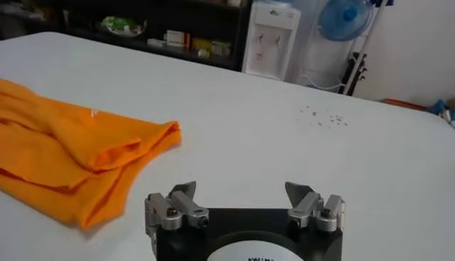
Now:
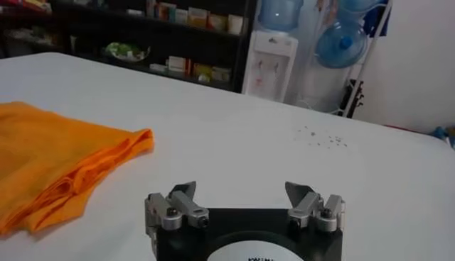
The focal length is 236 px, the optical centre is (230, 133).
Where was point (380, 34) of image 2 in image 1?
[387, 4]
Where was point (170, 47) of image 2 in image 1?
[167, 20]
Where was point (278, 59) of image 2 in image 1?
[279, 32]
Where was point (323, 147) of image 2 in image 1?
[324, 127]
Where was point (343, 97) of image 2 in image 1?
[345, 71]
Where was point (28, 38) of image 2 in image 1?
[19, 13]
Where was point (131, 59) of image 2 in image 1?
[128, 34]
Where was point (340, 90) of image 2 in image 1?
[343, 63]
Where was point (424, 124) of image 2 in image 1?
[426, 96]
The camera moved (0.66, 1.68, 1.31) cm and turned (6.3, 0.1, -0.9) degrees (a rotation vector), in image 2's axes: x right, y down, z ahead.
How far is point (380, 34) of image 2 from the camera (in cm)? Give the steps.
In image 1: (387, 4)
Lens distortion: small
Corrected for the turn = (387, 4) rotated by (-6.3, -0.1, 0.9) degrees = (380, 38)
Shift in y = 38 − 34 = 4 px, too small to triangulate
Estimated depth ≈ 132.7 cm
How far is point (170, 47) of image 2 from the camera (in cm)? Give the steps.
In image 1: (167, 20)
Lens distortion: small
Corrected for the turn = (167, 20) rotated by (-6.3, -0.1, 0.9) degrees = (171, 49)
Shift in y = 49 − 47 = 2 px, too small to triangulate
Estimated depth ≈ 194.1 cm
